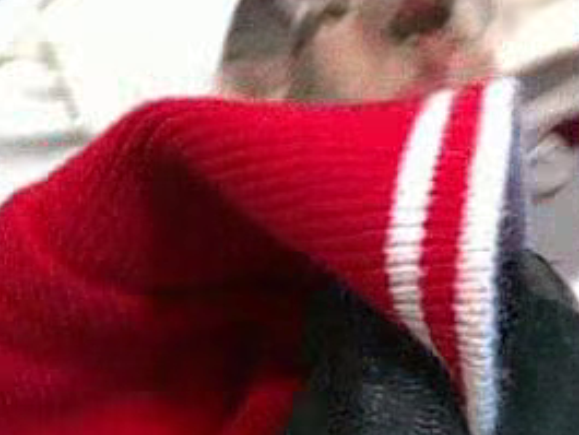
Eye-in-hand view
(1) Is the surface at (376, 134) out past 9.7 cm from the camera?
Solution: No
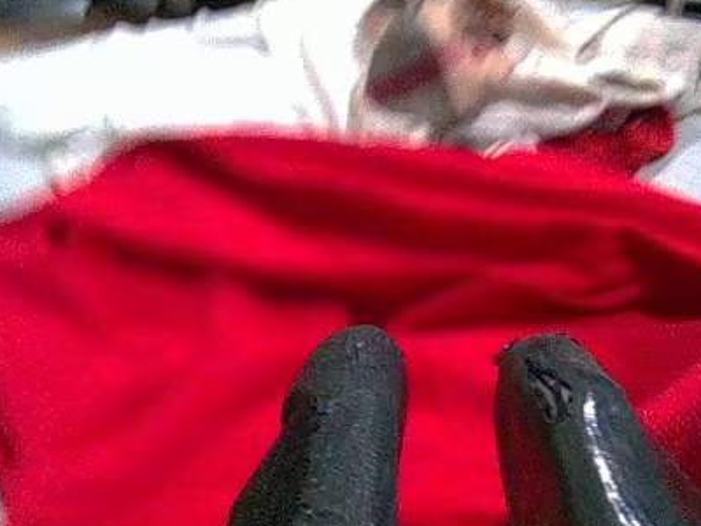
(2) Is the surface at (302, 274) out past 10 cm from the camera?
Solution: Yes
